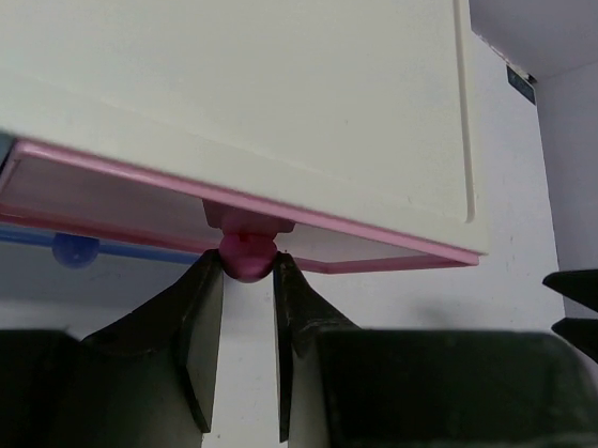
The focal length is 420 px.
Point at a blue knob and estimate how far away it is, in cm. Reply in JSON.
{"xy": [75, 250], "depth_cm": 17.7}
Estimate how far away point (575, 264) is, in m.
0.673
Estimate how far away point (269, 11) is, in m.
0.105
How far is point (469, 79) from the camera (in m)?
0.168
